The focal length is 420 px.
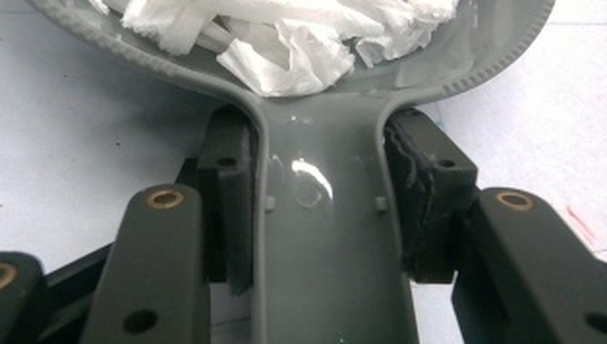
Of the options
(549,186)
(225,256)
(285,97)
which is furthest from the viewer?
(549,186)

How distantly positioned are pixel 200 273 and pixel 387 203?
0.044 m

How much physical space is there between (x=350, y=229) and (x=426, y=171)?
0.019 metres

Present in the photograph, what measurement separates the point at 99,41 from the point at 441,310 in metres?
0.105

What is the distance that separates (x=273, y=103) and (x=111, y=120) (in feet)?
0.144

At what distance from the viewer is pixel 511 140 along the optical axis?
143mm

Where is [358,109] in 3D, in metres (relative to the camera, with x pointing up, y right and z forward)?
(0.015, 0.013, 0.100)

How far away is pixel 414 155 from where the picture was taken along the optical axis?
84 mm

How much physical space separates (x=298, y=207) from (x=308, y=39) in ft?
0.147

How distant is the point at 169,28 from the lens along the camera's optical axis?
4.12 inches

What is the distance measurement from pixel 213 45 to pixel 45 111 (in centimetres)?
4.6

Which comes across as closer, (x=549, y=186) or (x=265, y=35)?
(x=265, y=35)

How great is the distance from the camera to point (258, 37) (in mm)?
110

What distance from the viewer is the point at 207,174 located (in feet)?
0.251

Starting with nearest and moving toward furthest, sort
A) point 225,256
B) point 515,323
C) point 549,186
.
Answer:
point 515,323 → point 225,256 → point 549,186

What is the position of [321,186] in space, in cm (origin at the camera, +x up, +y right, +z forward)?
(-0.3, 0.4, 9.1)

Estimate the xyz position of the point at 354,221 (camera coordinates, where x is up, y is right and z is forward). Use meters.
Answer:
(-0.010, 0.010, 0.087)

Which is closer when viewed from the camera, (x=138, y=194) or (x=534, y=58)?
(x=138, y=194)

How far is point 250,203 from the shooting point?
82 mm

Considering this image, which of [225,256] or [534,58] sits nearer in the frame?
[225,256]

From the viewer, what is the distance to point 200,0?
10.6cm

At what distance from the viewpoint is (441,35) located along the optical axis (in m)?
0.128

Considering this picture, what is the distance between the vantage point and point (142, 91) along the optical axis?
0.114 meters
